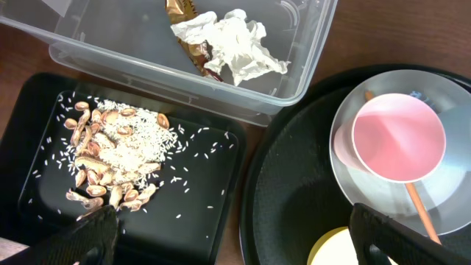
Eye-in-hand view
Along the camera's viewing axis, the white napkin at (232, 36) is 27 centimeters out.
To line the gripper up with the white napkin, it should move 0 centimeters to the left and 5 centimeters up.
